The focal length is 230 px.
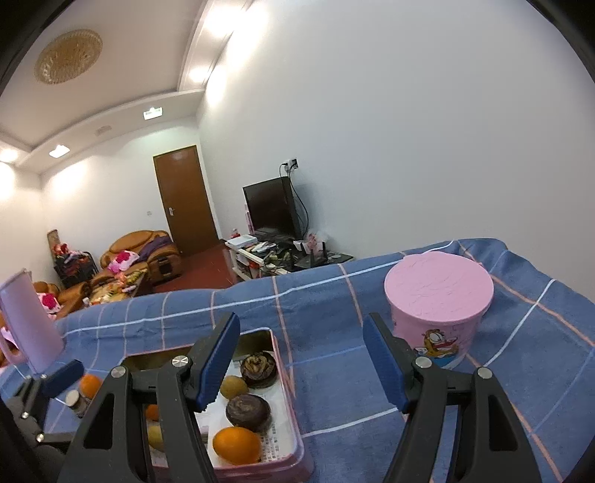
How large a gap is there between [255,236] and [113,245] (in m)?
2.81

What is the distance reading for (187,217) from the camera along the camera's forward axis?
12.751ft

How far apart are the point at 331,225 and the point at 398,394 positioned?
1.40 meters

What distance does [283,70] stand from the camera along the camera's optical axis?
48.04 inches

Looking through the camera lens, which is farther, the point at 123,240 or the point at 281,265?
the point at 123,240

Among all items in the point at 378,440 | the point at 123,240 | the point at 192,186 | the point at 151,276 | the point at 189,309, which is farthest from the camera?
the point at 192,186

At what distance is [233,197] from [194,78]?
2017 millimetres

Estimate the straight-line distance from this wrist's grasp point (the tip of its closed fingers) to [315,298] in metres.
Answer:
0.14

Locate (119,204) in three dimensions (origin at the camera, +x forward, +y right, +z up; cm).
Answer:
(308.2, -325.2, 92.9)

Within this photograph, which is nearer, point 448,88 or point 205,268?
point 448,88

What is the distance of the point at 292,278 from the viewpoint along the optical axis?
297 mm

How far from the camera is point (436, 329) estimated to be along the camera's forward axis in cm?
14.3

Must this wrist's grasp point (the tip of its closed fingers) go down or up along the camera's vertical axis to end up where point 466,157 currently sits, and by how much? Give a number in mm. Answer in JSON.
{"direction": "up", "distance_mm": 397}

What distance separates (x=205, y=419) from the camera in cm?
16.6

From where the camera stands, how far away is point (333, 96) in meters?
1.01

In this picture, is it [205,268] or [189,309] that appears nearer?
[189,309]

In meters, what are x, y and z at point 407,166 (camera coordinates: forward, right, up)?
(0.856, 0.460, 0.388)

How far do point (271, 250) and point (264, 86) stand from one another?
1366mm

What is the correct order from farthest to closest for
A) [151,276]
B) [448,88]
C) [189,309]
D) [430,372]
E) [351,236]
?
[151,276] > [351,236] > [448,88] > [189,309] > [430,372]

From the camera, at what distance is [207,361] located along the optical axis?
77 mm

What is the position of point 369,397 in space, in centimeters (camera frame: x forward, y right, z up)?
(16.9, 6.2, -12.6)

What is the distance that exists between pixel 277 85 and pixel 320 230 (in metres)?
1.16

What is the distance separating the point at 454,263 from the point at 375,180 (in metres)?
0.95

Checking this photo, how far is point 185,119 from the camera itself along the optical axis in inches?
136.71

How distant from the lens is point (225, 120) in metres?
2.35

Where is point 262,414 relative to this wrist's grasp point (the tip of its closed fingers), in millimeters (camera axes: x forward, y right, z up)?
(23, -32, -93)

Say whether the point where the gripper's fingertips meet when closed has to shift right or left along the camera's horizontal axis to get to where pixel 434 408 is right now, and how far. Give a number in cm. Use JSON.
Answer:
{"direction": "right", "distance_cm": 4.1}
